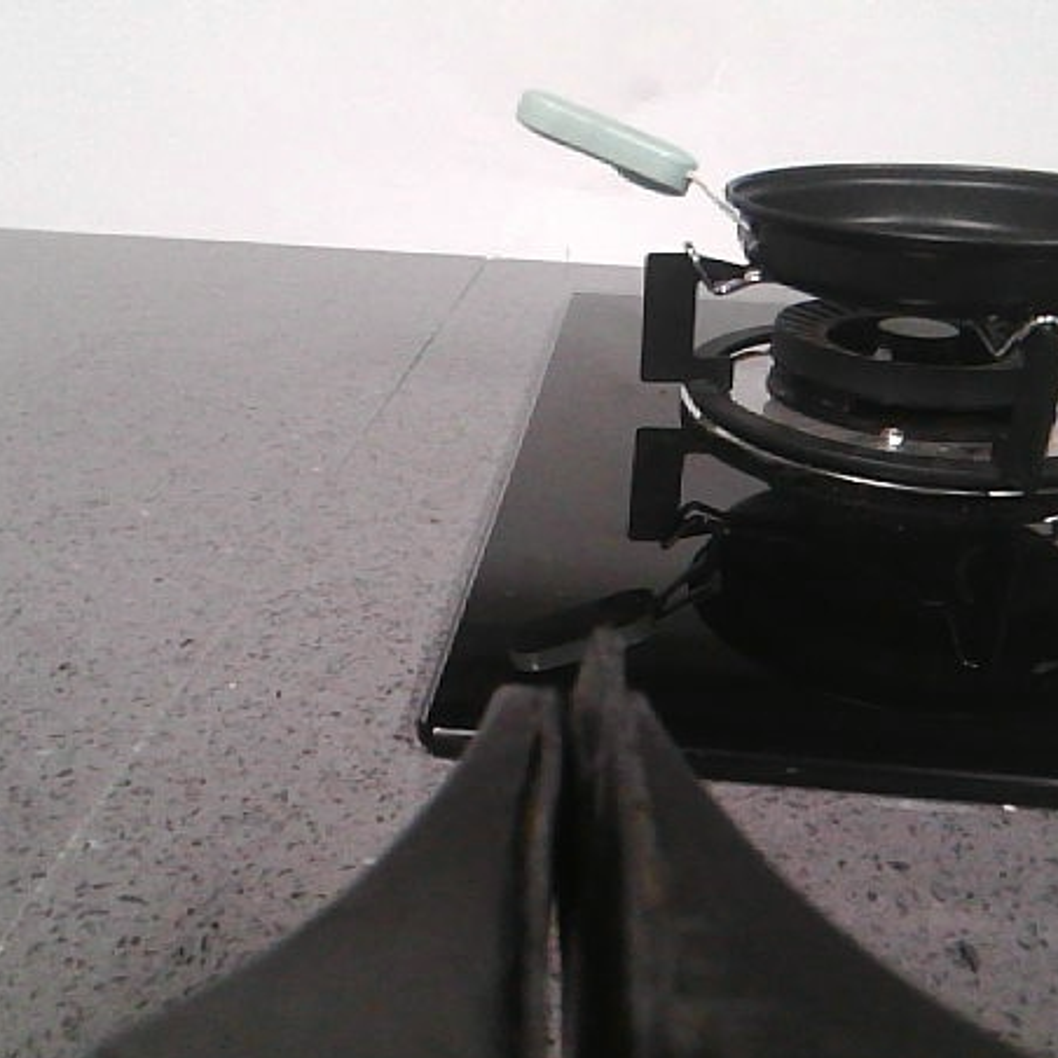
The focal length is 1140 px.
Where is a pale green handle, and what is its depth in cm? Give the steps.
Pixel: (651, 162)
Edge pixels: (517, 107), (691, 177)
Size in the image = √((691 − 517)² + (177 − 107)²) = 188 px
Actual size ≈ 6.3 cm
Depth = focal length × actual size / size in the image = 1140 × 6.3 / 188 = 38.2 cm
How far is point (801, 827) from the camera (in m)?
0.237
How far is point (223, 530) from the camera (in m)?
0.351
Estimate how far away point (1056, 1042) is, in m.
0.192
